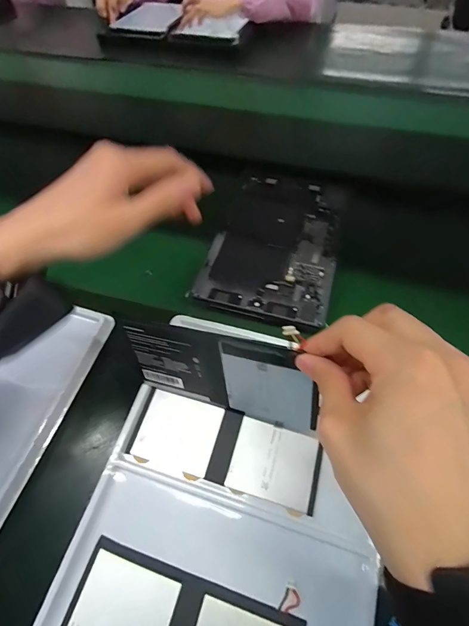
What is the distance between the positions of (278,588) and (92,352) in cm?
28.5

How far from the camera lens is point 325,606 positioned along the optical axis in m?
0.25

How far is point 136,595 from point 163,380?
22.9 centimetres

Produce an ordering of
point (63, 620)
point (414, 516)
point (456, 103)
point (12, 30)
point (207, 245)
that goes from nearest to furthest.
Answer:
point (414, 516), point (63, 620), point (207, 245), point (456, 103), point (12, 30)

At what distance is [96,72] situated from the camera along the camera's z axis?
82.6cm

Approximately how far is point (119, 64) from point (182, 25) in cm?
18.3

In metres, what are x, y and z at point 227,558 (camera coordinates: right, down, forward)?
(-0.006, 0.199, 0.274)

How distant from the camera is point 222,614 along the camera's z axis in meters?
0.26

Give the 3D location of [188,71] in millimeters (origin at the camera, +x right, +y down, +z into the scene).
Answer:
(-110, -573, 799)

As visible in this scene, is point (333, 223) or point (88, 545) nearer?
point (88, 545)

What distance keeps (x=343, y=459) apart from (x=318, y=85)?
820 mm

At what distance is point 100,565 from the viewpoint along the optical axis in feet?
1.18

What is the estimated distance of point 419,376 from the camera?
148mm

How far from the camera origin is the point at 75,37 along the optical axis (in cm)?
100.9

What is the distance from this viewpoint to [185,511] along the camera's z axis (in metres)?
0.30

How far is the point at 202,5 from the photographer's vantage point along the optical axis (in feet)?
2.65

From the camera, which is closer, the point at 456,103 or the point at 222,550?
the point at 222,550

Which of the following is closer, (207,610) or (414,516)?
(414,516)

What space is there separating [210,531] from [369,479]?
192mm

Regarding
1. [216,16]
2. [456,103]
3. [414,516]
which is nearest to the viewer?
[414,516]

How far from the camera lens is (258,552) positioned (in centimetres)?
27.4

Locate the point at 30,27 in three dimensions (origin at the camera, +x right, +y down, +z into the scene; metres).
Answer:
(-0.656, -0.919, 1.084)

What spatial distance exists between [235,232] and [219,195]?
8.4 centimetres
